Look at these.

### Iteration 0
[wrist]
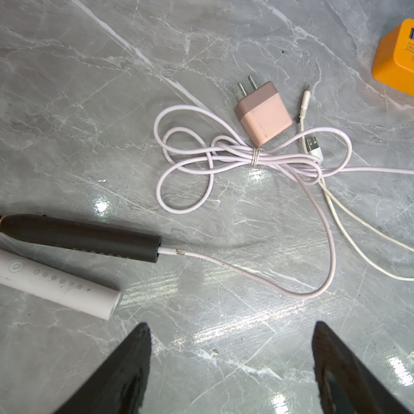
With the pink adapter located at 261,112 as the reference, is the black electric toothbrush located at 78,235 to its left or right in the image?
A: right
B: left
B
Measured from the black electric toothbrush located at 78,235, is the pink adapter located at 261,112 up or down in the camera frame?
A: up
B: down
A

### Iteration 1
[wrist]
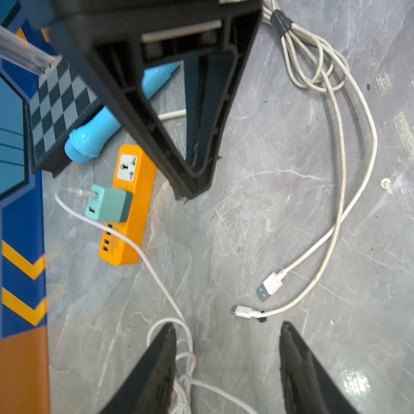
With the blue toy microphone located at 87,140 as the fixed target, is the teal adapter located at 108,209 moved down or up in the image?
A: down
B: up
B
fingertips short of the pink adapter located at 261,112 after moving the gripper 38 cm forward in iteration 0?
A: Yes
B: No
B
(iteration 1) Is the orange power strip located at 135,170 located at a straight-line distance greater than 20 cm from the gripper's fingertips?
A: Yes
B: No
A
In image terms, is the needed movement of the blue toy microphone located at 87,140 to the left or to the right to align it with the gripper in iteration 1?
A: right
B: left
A
